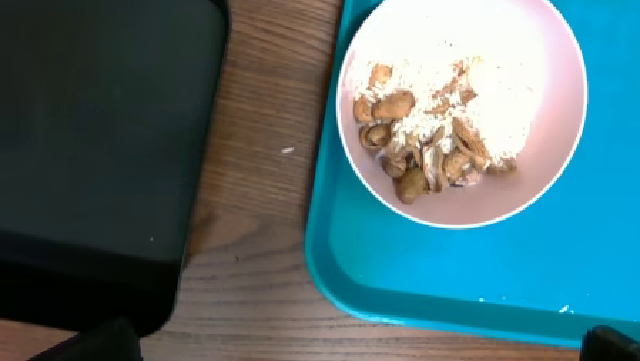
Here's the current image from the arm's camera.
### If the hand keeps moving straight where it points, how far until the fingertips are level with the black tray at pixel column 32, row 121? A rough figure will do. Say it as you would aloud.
one hundred sixty-one millimetres

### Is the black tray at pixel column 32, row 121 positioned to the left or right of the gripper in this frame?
left

